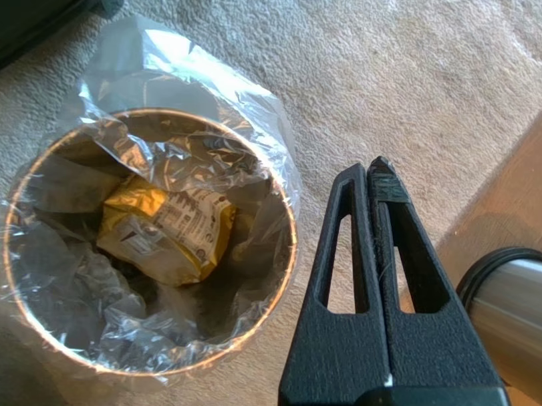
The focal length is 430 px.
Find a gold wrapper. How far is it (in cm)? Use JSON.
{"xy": [166, 229], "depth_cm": 45.0}
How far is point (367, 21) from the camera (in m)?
0.660
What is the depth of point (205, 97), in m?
0.307
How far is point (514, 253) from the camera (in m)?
0.709
